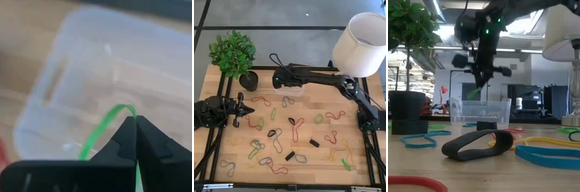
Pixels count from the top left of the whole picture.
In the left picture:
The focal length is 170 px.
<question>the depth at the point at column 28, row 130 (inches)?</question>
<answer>It's 8.8 inches away.</answer>
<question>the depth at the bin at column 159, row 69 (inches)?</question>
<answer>It's 7.9 inches away.</answer>
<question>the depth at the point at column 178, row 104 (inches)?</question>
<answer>It's 7.6 inches away.</answer>
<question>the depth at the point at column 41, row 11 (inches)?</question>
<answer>It's 9.6 inches away.</answer>
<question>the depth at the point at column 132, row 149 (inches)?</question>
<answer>It's 2.5 inches away.</answer>
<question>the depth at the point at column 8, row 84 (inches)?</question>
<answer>It's 9.4 inches away.</answer>
